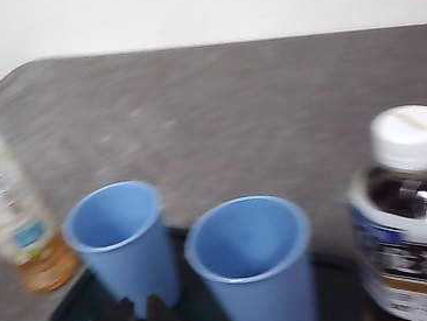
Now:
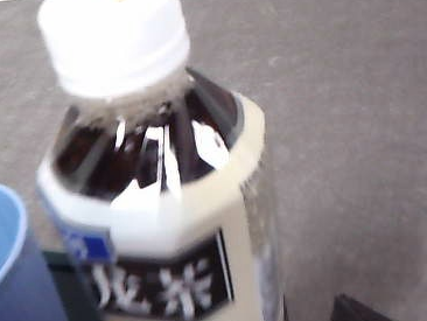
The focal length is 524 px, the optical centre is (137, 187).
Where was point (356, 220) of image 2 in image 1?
out of view
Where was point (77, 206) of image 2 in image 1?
[384, 217]
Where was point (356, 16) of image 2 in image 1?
out of view
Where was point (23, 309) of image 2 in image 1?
[299, 275]
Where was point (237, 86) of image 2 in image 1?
out of view
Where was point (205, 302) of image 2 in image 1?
out of view
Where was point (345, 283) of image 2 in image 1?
out of view
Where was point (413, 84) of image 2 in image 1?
out of view
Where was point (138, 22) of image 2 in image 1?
out of view
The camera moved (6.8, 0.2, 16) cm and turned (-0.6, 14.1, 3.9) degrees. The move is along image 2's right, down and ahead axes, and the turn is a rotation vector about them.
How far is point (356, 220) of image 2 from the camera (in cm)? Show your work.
In image 1: out of view, so can't triangulate
Depth by eye ~ 30.8 cm
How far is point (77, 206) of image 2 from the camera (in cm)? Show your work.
In image 1: (384, 217)
Lens distortion: small
Corrected for the turn = (384, 217) rotated by (0.6, -14.1, -3.9) degrees = (241, 198)
Parallax in x = 241 - 77 = 164 px
Pixels from centre = 241 - 137 = 104 px
Depth = (focal length * move right - pixels from centre * move ahead) / parallax = (524 * 6.8 - 104 * 16) / 164 = (3563.2 - 1664) / 164 = 1899.2 / 164 = 11.6 cm
